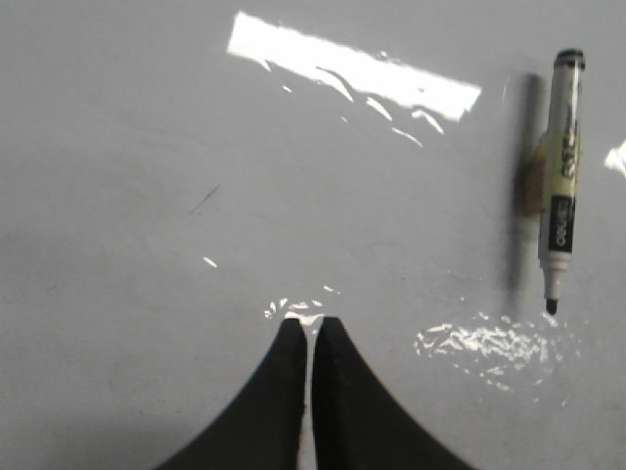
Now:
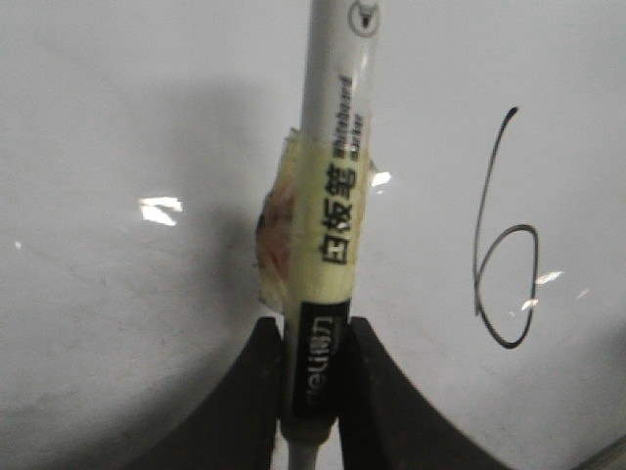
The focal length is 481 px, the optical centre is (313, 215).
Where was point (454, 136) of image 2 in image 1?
out of view
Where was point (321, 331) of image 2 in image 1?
moved
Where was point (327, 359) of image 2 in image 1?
moved
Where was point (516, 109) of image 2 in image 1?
out of view
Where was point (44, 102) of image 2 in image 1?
[500, 146]
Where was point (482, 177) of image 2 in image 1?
out of view
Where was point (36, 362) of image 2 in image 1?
[472, 260]
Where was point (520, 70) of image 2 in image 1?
out of view
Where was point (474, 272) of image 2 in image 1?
out of view
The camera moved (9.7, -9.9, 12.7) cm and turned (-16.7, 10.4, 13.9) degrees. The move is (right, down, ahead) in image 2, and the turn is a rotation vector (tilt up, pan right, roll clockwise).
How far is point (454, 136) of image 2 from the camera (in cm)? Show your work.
In image 1: out of view, so can't triangulate
Depth ≈ 17.6 cm
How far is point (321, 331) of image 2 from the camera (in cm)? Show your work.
In image 1: it moved, so can't triangulate
Depth ≈ 9.3 cm
